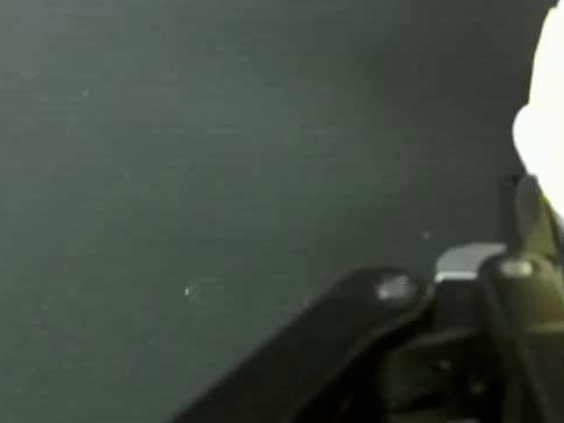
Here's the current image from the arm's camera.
1. Compute the depth of pixel [249, 218] in camera coordinates.
21.9 cm
2. Of the two, pixel [174, 147] and pixel [235, 393], which is closest to the camera?
pixel [235, 393]
3. Tell me which of pixel [414, 301] and pixel [219, 145] is more distant from the lens.
pixel [219, 145]
4. Tell me how far into the scene pixel [417, 312] sits, measured from the camera.
11.7 cm
5. In the actual world, pixel [249, 218] is how far from pixel [414, 301]?
10.5 cm
6. Give me the range from the camera to pixel [198, 199].
22.0 cm
